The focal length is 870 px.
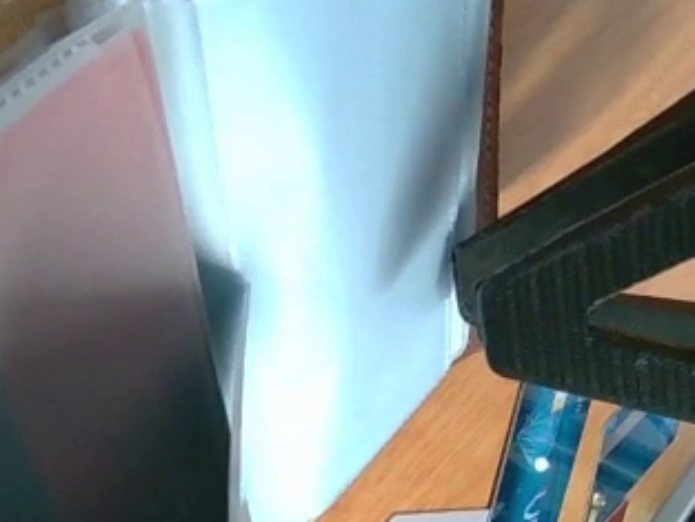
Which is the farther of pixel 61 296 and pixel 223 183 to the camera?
pixel 223 183

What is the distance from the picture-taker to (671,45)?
0.775 feet

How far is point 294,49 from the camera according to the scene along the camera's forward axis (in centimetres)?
10.8

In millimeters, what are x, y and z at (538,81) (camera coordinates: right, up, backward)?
(38, 36, -184)

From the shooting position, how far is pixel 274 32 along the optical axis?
0.104 meters

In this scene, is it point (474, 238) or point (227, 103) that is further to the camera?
point (474, 238)

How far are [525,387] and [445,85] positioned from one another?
11.1 cm

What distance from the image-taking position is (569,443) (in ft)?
0.889

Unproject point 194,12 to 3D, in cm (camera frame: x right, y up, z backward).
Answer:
(-1.7, 2.7, -9.4)

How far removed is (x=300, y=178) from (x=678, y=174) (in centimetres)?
5.5

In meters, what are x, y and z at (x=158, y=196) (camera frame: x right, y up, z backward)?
(-0.021, 0.007, -0.095)

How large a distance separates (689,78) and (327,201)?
168 mm

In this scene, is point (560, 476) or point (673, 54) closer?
point (673, 54)

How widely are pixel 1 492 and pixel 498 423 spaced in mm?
161

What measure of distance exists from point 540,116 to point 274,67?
9.7cm

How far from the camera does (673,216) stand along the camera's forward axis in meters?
0.128

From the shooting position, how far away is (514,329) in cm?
13.6

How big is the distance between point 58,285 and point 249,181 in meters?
0.033

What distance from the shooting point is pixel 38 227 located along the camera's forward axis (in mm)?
80

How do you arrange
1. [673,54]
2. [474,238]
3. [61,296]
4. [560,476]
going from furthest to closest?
[560,476], [673,54], [474,238], [61,296]

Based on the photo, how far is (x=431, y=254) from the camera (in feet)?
0.510

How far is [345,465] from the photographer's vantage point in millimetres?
155

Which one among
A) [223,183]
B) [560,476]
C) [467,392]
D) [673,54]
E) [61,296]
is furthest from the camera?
[560,476]
